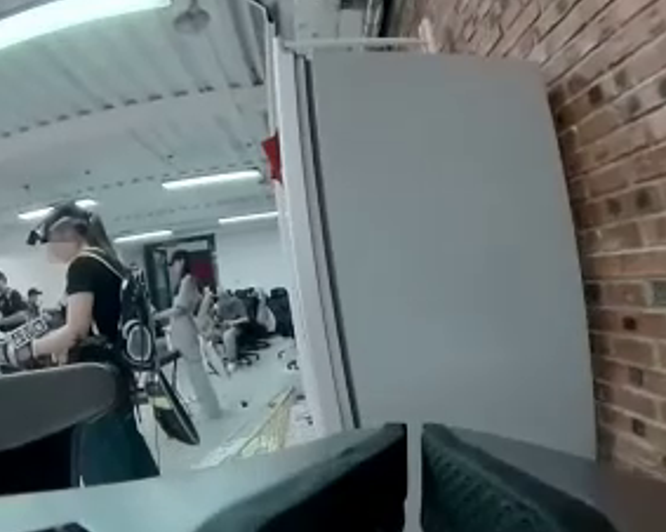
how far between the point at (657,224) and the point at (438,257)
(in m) 0.403 m
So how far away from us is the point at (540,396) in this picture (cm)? 58.3 cm
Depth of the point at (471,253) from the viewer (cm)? 58.3 cm
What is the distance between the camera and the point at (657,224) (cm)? 44.9 cm
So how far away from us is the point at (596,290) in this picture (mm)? 631 mm
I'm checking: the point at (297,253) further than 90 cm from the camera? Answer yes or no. no
